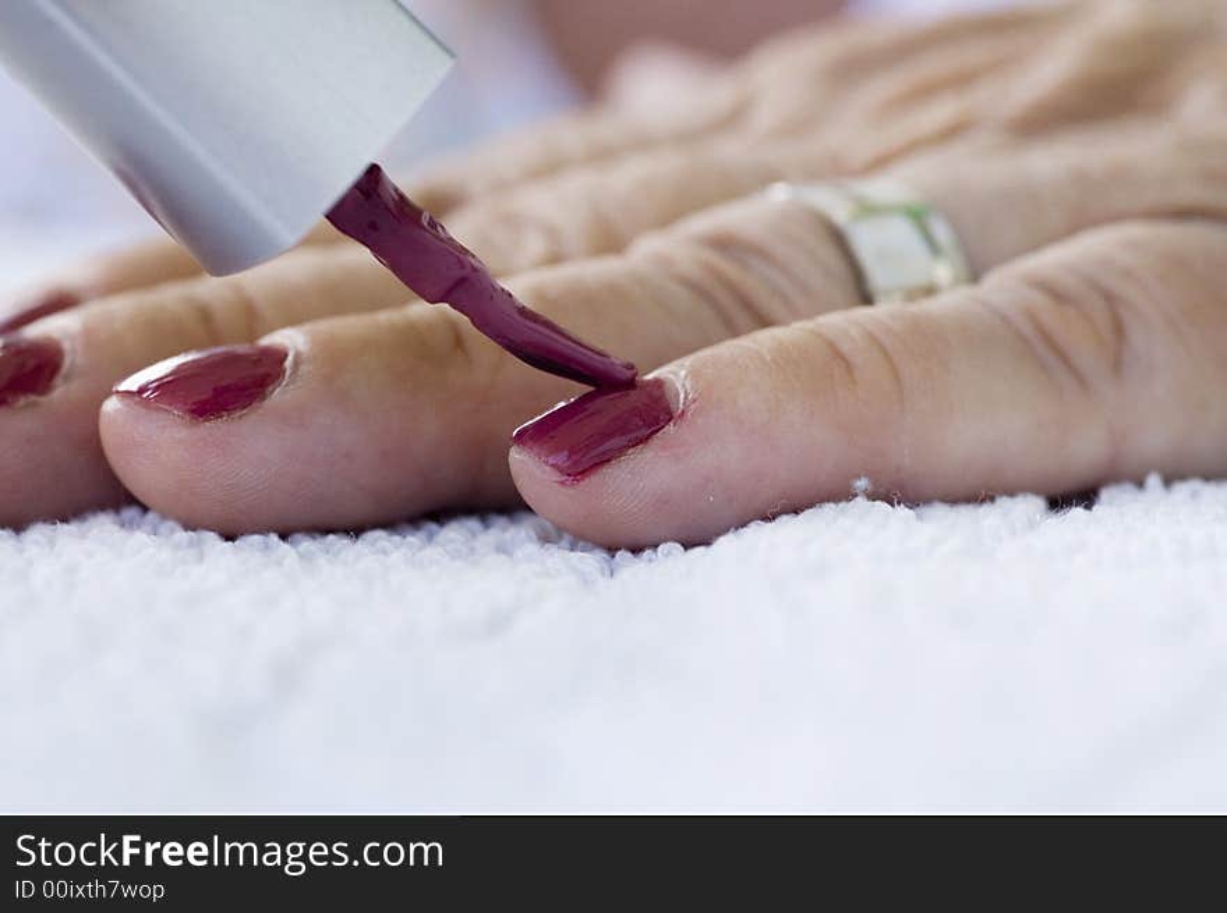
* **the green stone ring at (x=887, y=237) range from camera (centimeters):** 18
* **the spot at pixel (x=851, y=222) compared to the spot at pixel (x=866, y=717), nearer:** spot at pixel (x=866, y=717)
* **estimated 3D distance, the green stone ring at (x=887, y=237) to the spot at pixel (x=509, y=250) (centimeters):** 4
